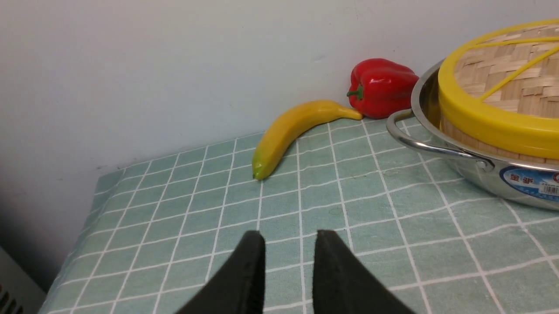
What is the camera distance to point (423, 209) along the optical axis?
0.372 m

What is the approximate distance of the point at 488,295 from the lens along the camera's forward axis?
11.23 inches

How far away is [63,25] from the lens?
0.482m

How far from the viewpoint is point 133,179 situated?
0.570 m

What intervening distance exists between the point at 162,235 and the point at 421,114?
0.305 m

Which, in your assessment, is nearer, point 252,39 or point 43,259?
point 252,39

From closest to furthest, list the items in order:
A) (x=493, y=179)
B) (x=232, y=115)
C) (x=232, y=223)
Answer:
(x=493, y=179)
(x=232, y=223)
(x=232, y=115)

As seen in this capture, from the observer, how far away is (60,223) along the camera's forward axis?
2.167ft

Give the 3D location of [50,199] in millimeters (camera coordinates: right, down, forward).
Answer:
(-366, 60, 630)

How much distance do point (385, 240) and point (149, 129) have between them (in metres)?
0.375

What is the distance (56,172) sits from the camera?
1.965ft

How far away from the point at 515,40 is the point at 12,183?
2.263ft

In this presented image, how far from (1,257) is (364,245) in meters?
0.563

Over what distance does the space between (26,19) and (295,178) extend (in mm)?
374

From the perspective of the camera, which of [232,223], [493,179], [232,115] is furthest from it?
[232,115]

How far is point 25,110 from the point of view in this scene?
0.539 meters

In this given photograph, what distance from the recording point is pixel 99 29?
1.597 feet

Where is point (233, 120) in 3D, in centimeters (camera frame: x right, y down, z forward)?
(-7.0, -6.0, 57.1)

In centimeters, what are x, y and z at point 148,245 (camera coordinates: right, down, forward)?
(-14.7, 9.2, 43.7)

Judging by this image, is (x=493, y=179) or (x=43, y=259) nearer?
(x=493, y=179)

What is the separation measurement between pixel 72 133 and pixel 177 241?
0.261 metres

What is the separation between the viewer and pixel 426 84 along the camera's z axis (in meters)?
0.429
